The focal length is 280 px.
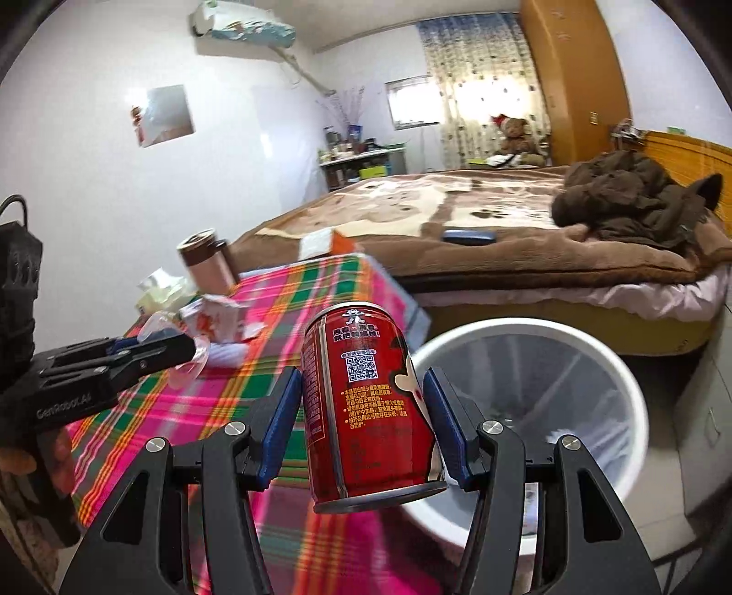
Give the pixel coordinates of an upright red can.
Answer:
[366, 408]

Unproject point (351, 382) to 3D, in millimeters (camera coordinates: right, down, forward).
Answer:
(-3, 27, 96)

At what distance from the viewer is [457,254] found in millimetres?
579

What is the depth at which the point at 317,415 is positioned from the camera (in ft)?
0.305

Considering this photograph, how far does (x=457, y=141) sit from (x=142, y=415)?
2.740 meters

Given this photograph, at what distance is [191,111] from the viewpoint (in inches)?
47.94

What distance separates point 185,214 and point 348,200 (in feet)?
3.125

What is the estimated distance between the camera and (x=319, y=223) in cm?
105.1

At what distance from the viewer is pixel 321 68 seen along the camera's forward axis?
2192 mm

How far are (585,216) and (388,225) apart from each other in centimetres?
61.0

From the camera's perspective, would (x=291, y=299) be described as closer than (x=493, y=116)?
Yes

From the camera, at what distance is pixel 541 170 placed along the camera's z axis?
4.506ft

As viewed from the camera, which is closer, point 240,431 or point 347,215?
point 240,431

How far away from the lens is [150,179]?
110.6 centimetres

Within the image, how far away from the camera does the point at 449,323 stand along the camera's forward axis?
2.017ft

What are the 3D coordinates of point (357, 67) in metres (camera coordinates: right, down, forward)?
(-0.017, -2.371, 2.098)

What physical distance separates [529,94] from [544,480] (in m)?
2.763

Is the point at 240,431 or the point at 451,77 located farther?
the point at 451,77
